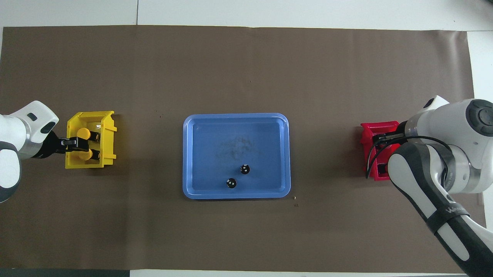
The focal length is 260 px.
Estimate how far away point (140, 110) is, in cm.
86.8
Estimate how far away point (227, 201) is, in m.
0.835
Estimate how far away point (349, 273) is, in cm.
81.1
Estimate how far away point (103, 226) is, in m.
0.816
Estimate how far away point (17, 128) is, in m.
0.519
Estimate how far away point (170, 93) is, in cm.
87.7
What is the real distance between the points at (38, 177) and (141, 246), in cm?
40.1
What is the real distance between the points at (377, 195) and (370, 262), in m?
0.206
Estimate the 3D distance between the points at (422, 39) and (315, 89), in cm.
40.4
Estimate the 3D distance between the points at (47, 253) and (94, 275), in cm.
92.1
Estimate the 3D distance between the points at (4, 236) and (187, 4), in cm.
94.8
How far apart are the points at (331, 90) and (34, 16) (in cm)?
105.5
